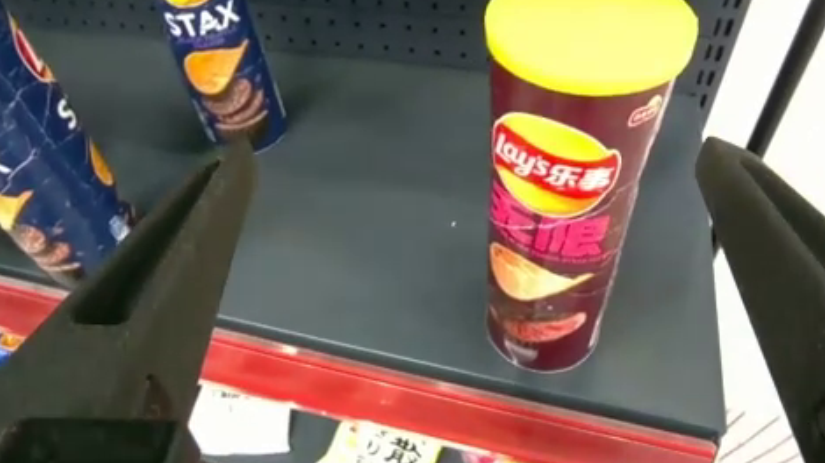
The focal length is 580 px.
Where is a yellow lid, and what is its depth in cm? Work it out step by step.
Location: (592, 28)
Edges: (485, 26), (697, 26)
Size in the image = 697 − 485 = 212 px
True size ≈ 6.6 cm
Depth = focal length × true size / size in the image = 580 × 6.6 / 212 = 18.1 cm
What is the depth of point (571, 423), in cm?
31.1
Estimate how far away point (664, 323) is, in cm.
34.0
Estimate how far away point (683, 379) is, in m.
0.316
